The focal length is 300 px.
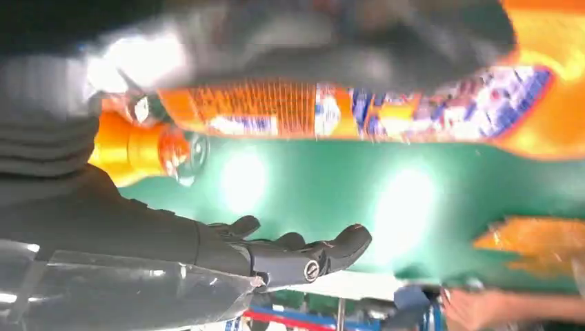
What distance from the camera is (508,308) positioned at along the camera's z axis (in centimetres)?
68.7

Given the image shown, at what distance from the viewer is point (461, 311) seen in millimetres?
726

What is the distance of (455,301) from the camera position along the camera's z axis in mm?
735

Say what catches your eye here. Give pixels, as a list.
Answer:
- labelled bottle (358, 109)

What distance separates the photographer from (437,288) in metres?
0.792

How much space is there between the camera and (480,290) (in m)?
0.706
